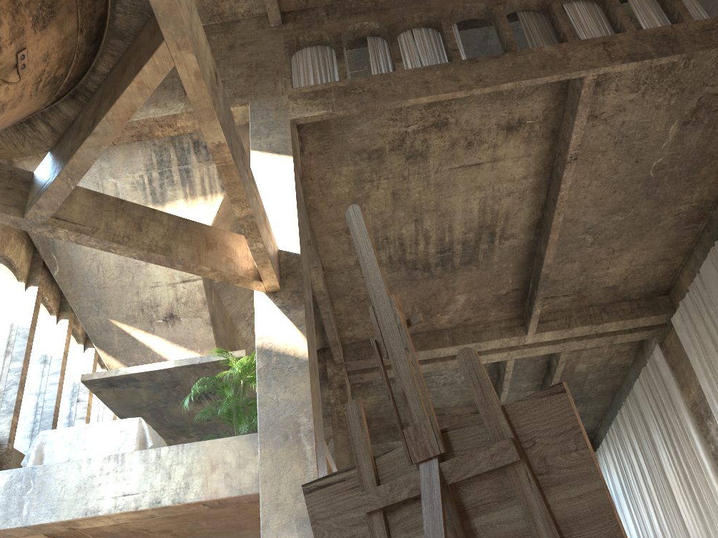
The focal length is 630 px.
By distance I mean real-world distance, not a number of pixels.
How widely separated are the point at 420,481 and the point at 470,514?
0.12 meters

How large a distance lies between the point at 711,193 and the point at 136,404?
11.6m

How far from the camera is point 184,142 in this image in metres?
10.3

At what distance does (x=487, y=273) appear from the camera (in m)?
14.0

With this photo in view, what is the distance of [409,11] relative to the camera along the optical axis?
35.9 ft

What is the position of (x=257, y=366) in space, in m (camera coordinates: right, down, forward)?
(-1.15, 1.11, 7.06)

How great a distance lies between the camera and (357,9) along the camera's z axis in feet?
36.5

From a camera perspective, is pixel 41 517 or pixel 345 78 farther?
pixel 345 78

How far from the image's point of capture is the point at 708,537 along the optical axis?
46.5 feet

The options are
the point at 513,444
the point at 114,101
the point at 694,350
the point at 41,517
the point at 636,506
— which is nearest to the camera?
the point at 513,444

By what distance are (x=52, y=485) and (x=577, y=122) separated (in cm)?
905

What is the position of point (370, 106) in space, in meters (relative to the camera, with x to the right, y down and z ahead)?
(0.16, -2.36, 9.60)

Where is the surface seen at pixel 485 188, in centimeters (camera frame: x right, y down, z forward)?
(234, -148, 1197)

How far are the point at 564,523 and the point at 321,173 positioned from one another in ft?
34.1

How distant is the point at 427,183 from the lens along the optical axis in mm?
11718

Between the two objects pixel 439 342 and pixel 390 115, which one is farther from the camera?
pixel 439 342

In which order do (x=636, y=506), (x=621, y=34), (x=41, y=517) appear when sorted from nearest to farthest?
(x=41, y=517)
(x=621, y=34)
(x=636, y=506)

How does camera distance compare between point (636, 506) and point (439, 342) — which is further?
point (636, 506)

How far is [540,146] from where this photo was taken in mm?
11324

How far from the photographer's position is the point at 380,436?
19.7 metres

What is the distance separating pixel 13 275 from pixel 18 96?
4255cm

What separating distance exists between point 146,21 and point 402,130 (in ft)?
18.6

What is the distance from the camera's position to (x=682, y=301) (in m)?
14.4
